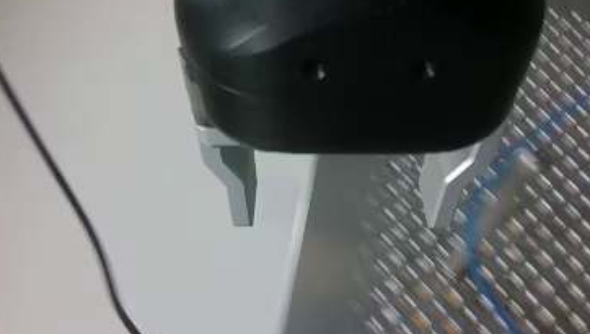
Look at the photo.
Query: What's the camera's distance to the spot at pixel 126,289? Measure in mm.
Result: 354 mm
Query: which one closer to camera, the spot at pixel 388,186 or the spot at pixel 17,33?
Result: the spot at pixel 388,186
Query: What's the depth of the spot at pixel 341,188 in this frame? Measure in mm.
Result: 380 mm
Query: From the camera's point of view, is the spot at pixel 121,292 more than 200 mm away?
Result: yes
Query: The spot at pixel 75,251: less than 700 mm from camera?
Result: yes
Query: depth from camera for the spot at pixel 305,316
Measure in mm.
Result: 337 mm
Query: Say how far the spot at pixel 305,316 is from the spot at pixel 121,292. Measure in mm.
Result: 133 mm
